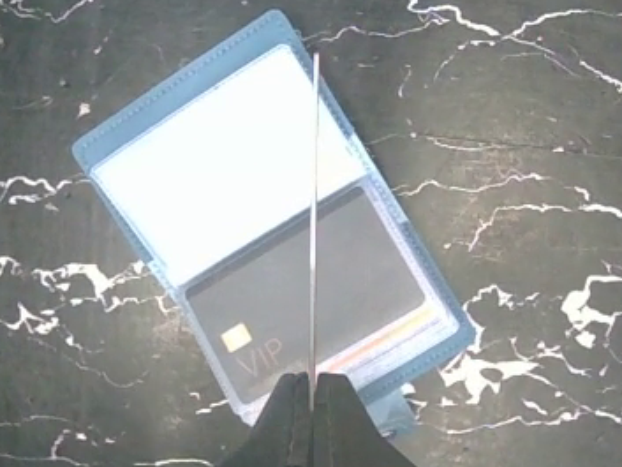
distance camera the surface at (9, 67)
Give it in millimeters. No need to be exact. Just the number.
Answer:
338
What's the 3D distance the surface at (9, 67) to the surface at (78, 406) (millimeters)? No need to be exact. Just the number.
Answer:
152
Depth estimate for the surface at (233, 420), please. Give it in millimeters. No need to be exact. Just the number.
Answer:
336
Give me the range from the camera to the surface at (78, 406). Give it in millimeters. No need to be exact. Just the number.
Answer:
344
Straight-line distance, the surface at (233, 420) to the surface at (74, 69) (millimeters)? No need to be exact. Just the number.
Answer:
167
The surface at (85, 261) closer than 160 mm to the lens? Write 1 for yes and 0 for no.
Answer:
0
In this picture, how far from the camera is the surface at (74, 69) (millimeters)? No need to be exact. Just the number.
Answer:
335
